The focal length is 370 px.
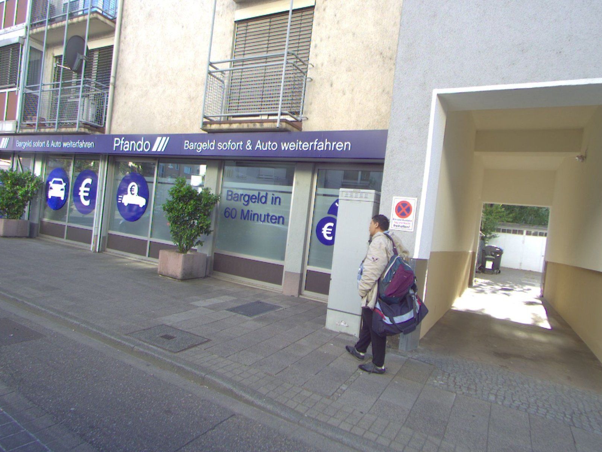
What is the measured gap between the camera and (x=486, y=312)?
808 centimetres

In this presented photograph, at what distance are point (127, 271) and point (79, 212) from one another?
4010mm

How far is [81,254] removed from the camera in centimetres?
922

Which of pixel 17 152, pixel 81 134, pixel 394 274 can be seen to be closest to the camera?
pixel 394 274

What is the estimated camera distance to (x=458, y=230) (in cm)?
797

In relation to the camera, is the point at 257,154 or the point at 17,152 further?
the point at 17,152

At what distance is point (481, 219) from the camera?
13721 millimetres

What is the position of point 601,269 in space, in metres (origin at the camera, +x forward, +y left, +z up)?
(5.53, -4.53, -0.64)

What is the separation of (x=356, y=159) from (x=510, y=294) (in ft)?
30.4

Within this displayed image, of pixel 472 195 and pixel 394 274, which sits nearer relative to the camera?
pixel 394 274

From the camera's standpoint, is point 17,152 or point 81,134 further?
point 17,152

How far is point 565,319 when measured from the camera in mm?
8252

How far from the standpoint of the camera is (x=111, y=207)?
9683 millimetres

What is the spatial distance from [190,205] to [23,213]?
7063 millimetres

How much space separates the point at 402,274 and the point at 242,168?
20.7 ft

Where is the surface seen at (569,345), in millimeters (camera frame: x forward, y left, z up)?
(5895, -4344, -1856)

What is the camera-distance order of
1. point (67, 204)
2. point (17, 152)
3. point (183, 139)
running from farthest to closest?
1. point (17, 152)
2. point (67, 204)
3. point (183, 139)

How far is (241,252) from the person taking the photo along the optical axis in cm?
773

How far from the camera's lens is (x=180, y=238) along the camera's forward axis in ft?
24.2

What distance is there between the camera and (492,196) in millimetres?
13328

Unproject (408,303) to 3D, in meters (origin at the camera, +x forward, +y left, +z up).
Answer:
(3.61, -1.05, -0.74)

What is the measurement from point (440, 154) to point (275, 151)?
3.00 m

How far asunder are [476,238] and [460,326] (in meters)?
8.20
